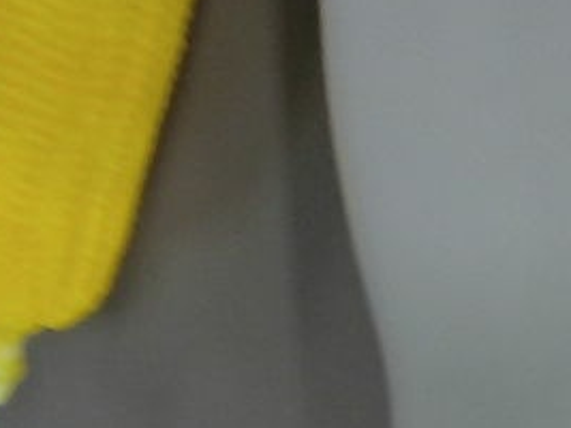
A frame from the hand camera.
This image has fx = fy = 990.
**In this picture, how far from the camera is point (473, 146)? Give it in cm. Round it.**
10 cm

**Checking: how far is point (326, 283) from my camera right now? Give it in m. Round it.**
0.26 m

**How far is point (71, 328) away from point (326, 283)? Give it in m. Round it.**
0.08 m

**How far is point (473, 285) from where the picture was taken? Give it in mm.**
104 mm

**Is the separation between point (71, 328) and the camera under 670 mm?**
Yes

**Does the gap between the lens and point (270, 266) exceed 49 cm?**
No

